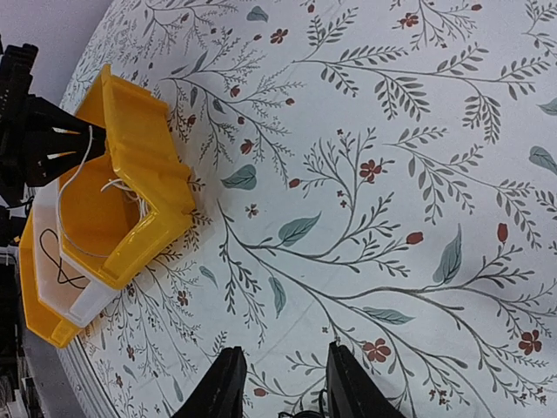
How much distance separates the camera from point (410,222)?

15.4 cm

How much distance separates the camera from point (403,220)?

15.6 cm

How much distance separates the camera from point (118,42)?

41.4 cm

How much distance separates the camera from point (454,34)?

14.7 cm

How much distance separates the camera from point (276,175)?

20.4 cm

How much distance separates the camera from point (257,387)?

18.9 cm

